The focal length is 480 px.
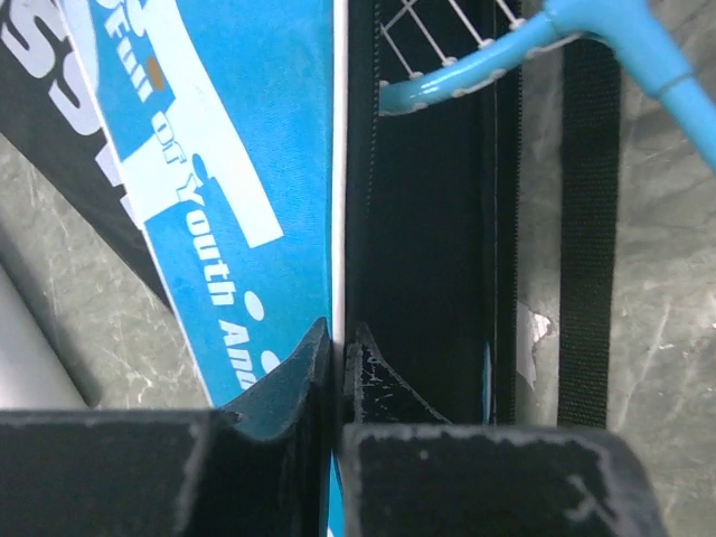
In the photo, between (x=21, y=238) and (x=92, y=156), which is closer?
(x=92, y=156)

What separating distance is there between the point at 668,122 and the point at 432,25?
8.8 cm

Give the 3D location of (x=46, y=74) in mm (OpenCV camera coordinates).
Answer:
(-167, -104, 258)

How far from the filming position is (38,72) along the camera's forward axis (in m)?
0.261

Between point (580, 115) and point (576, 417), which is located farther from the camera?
point (576, 417)

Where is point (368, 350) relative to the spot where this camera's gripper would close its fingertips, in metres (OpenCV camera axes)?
(0.006, 0.001, -0.038)

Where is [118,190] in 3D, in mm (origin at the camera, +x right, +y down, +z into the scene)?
(-126, -41, 254)

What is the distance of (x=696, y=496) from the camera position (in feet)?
0.626

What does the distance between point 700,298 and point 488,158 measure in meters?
0.092

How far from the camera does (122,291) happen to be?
0.306 meters

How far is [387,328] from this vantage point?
167mm

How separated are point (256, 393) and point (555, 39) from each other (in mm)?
98

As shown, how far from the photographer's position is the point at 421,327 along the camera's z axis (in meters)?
0.175

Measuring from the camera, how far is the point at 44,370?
0.331 meters

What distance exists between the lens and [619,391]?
0.193 meters

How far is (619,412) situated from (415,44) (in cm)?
16.5

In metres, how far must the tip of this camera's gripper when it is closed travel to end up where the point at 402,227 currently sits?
0.042

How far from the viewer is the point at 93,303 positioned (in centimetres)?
32.3

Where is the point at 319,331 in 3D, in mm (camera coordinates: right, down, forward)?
(-10, 17, 127)

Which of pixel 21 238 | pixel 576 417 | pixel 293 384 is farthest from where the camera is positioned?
pixel 21 238

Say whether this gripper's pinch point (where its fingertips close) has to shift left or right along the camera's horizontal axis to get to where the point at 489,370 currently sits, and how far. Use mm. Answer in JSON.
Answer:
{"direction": "right", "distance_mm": 57}

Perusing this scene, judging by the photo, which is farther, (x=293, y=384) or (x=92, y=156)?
(x=92, y=156)

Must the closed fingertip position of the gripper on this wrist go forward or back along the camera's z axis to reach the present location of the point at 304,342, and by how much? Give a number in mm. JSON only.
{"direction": "back", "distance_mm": 31}

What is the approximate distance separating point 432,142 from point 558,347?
0.100m

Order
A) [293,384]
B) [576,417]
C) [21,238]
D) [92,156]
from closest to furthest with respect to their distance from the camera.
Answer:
[293,384] → [576,417] → [92,156] → [21,238]

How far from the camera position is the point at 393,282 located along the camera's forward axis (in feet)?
0.548

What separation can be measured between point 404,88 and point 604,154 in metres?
0.093
